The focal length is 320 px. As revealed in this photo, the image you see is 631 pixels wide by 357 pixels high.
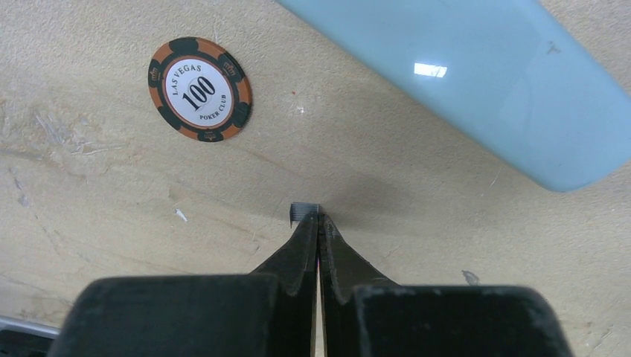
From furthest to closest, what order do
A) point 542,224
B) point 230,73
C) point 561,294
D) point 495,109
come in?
point 561,294 > point 542,224 > point 230,73 > point 495,109

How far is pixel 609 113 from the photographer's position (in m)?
0.071

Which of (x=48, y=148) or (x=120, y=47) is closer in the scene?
(x=120, y=47)

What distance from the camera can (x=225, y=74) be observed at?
0.116 m

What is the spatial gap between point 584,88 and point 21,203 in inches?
9.58

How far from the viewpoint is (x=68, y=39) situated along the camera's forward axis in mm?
119

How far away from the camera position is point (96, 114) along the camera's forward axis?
0.136m

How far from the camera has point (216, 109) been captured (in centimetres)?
12.4

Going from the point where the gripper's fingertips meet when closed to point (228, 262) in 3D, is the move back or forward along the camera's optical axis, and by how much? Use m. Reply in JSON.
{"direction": "forward", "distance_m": 0.027}

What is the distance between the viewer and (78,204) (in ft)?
0.547

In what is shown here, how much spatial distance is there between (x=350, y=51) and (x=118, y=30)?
0.319 ft

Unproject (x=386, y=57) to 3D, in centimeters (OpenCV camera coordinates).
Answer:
(1.3, -2.5, 6.4)

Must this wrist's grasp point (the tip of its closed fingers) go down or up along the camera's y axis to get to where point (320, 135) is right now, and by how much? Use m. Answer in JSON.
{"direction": "up", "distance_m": 0.045}

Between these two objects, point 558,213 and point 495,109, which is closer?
point 495,109

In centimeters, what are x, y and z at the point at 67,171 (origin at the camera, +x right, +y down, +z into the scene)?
(-12.3, -0.6, 15.5)

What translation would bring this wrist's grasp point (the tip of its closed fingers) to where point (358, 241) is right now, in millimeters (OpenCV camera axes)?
(19, 2, 6)

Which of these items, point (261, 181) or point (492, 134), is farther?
point (261, 181)

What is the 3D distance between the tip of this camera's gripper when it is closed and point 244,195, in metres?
0.039

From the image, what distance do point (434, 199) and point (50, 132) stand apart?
17.2cm

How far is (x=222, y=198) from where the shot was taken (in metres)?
0.151

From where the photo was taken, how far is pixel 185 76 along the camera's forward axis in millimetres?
119

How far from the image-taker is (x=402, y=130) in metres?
0.121

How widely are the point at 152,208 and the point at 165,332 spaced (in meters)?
0.148

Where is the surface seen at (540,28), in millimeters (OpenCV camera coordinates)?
(42, -29, 61)

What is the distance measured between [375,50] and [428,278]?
13.0cm

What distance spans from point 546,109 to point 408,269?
108 mm

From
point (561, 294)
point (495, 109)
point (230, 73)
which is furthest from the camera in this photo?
point (561, 294)
